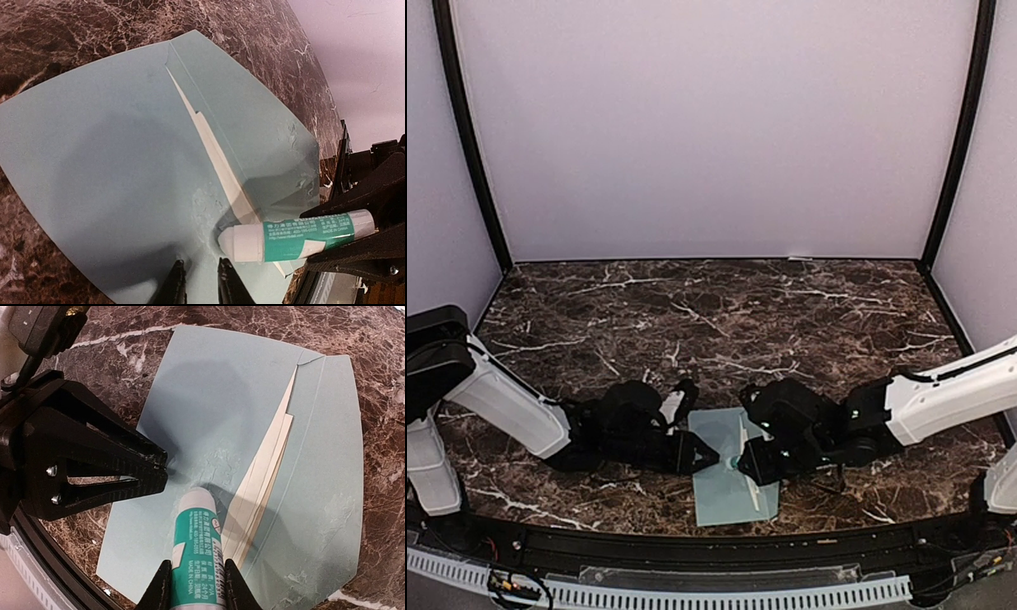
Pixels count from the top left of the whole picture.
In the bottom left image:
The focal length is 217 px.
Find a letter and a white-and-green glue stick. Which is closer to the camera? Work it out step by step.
Letter: pixel (269, 471), depth: about 11.9 cm
White-and-green glue stick: pixel (198, 546), depth: about 8.6 cm
Compare the depths: 8.6 < 11.9
Closer: white-and-green glue stick
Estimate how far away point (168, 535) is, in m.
0.138
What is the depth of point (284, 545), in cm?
11.4
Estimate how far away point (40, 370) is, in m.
0.216
